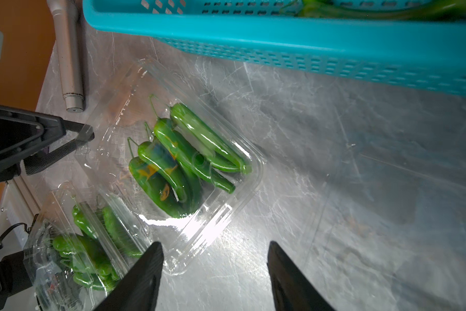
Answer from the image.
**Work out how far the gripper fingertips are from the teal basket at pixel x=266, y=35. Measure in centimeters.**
10.7 cm.

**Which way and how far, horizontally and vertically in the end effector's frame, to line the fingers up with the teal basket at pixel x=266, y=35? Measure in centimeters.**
You'd move 2.5 cm to the right and 9.7 cm up.

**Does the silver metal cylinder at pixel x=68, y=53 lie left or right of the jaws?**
I'm going with left.

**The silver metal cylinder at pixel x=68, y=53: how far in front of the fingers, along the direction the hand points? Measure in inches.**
Roughly 11.9 in.

